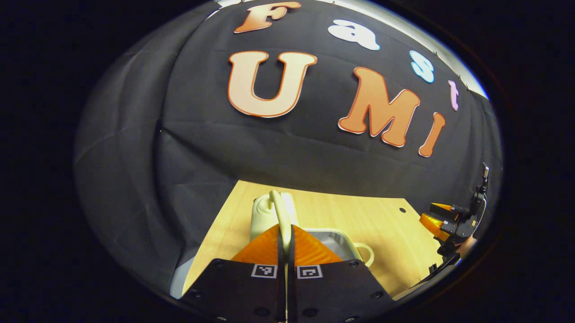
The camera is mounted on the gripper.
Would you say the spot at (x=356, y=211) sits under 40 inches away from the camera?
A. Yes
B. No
A
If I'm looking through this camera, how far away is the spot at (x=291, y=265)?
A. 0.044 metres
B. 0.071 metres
B
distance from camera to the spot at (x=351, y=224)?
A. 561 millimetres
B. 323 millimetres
A
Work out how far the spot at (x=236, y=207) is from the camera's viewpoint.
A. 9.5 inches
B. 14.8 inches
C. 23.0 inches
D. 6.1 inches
C
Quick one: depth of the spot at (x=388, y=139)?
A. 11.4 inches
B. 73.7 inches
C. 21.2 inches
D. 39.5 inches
C
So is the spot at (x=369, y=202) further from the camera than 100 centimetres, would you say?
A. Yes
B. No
B
